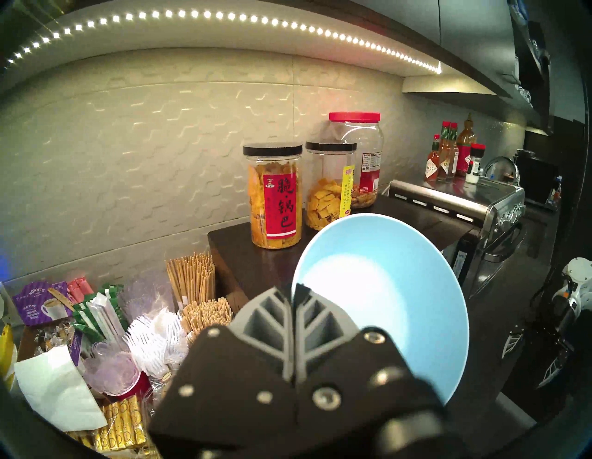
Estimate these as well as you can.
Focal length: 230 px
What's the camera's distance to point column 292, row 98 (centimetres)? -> Depth: 50.8 centimetres.
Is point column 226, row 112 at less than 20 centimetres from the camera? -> nope
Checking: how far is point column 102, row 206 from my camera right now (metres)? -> I'd estimate 0.381 metres.
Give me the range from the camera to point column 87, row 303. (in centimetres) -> Point column 87, row 303 sits about 32.4 centimetres away.
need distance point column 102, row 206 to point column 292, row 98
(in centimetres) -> Just about 46.5 centimetres.
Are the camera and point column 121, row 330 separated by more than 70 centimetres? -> nope
